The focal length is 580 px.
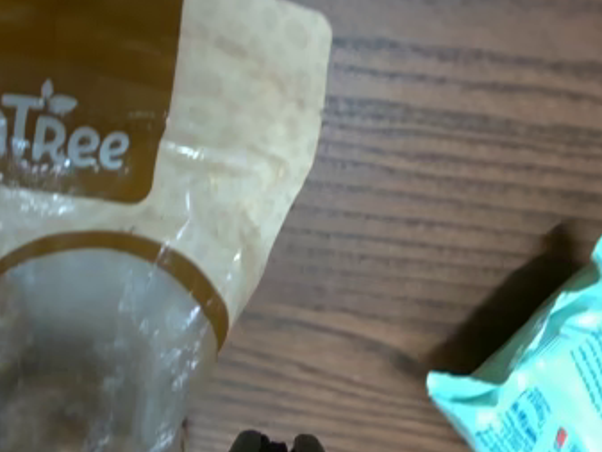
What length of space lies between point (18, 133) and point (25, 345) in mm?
52

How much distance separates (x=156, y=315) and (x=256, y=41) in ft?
0.256

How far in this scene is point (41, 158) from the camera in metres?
0.137

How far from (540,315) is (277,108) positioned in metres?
0.101

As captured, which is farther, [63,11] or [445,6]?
[445,6]

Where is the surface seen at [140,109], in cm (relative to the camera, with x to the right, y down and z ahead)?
(-4.0, -2.8, 14.3)

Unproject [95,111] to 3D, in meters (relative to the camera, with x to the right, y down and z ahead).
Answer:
(-0.049, -0.027, 0.139)

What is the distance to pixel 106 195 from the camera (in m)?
0.145

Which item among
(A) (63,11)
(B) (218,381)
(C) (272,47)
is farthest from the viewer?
(B) (218,381)

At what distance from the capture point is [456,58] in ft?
0.603

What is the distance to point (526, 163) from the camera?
0.196m

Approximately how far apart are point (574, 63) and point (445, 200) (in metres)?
0.061

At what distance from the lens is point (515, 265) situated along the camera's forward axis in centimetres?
20.2

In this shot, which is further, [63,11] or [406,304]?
[406,304]

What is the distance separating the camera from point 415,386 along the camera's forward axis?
0.200 metres

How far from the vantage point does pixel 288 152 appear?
0.163 m

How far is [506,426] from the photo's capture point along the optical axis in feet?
0.577

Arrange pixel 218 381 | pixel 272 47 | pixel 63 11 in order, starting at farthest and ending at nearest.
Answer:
1. pixel 218 381
2. pixel 272 47
3. pixel 63 11

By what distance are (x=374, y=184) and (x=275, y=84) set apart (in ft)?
0.151

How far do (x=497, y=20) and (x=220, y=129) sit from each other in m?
0.096

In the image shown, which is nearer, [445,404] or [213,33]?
[213,33]

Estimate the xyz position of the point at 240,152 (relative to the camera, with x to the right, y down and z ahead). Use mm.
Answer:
(-16, -19, 155)

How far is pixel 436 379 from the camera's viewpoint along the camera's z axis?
17.7 cm
